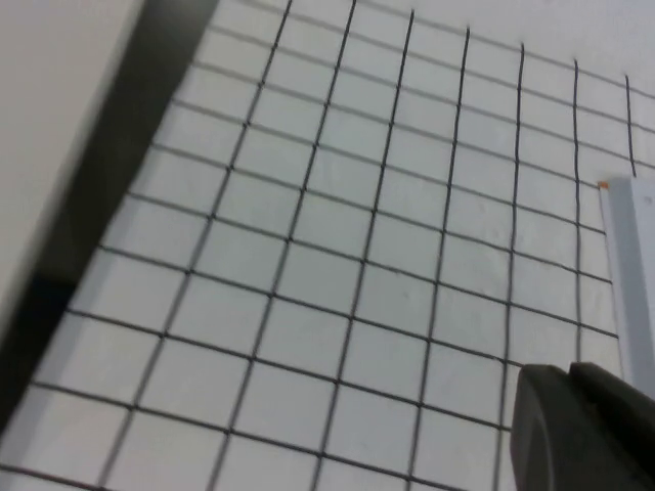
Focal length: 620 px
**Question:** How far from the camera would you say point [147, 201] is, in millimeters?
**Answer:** Its depth is about 378 mm.

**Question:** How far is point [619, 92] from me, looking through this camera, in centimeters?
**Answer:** Depth: 53.5 cm.

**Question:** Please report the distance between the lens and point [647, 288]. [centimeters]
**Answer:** 43.7 cm from the camera.

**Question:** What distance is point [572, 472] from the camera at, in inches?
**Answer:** Around 3.0 in.

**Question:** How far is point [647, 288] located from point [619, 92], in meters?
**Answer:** Somewhere around 0.192 m.

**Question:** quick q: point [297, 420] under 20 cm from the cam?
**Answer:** No

